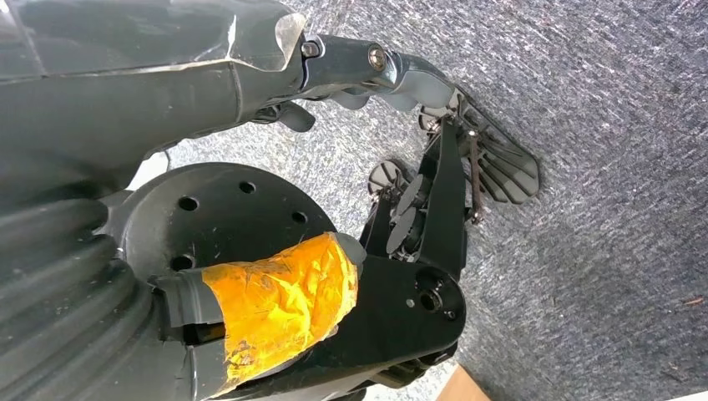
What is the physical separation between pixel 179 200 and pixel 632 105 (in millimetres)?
602

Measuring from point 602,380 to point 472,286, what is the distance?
0.28 metres

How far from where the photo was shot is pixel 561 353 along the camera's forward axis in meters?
0.70

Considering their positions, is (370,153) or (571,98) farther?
(370,153)

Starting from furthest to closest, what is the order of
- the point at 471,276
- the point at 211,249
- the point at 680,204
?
1. the point at 471,276
2. the point at 680,204
3. the point at 211,249

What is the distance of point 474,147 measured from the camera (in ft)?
1.83

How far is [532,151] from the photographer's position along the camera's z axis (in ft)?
2.00

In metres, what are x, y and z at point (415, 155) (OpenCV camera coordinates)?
(0.127, -0.102, 0.768)

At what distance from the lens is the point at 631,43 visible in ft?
1.61

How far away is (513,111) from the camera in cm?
60.8

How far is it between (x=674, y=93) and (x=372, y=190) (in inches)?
21.57

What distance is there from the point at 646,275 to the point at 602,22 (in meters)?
0.39

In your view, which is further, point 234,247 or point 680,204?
point 680,204

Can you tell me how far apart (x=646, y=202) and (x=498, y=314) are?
35.6 cm

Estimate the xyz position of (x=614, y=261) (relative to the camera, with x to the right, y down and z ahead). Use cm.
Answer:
(42.5, 9.6, 58.4)

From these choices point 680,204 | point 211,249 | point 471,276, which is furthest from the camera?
point 471,276

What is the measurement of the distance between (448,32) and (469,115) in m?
0.15

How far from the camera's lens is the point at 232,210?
0.19m

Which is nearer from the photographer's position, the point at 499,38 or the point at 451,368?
the point at 499,38

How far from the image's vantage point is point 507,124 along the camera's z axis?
62.1 cm

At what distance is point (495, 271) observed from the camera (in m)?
0.73

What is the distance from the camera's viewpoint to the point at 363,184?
2.901 feet

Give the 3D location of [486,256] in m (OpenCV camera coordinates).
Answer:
(0.266, 0.109, 0.732)
